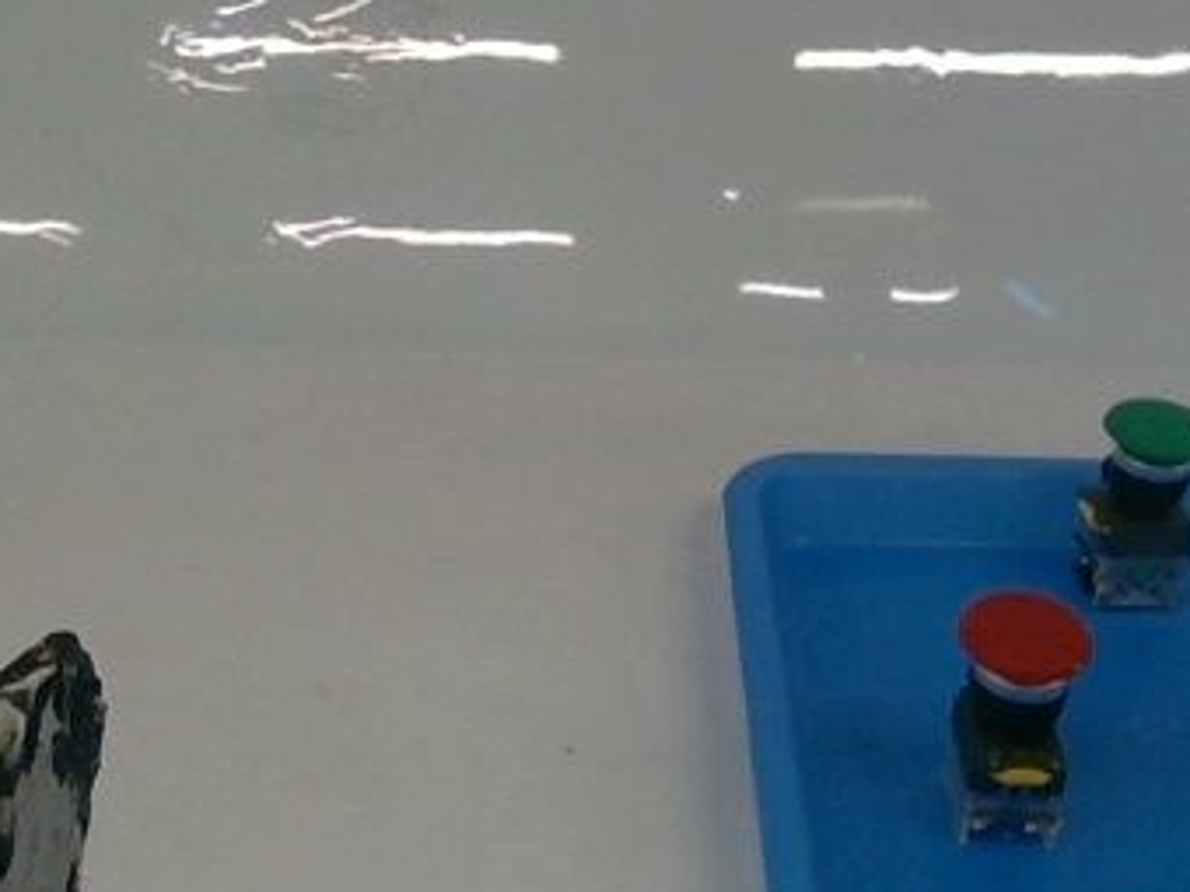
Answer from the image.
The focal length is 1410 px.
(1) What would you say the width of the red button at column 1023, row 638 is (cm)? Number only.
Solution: 3.8
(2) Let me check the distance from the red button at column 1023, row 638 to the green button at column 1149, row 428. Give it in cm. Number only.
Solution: 14.2
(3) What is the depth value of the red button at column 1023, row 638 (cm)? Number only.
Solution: 40.6
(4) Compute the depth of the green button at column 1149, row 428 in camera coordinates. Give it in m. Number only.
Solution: 0.509
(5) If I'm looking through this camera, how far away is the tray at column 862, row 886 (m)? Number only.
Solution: 0.418
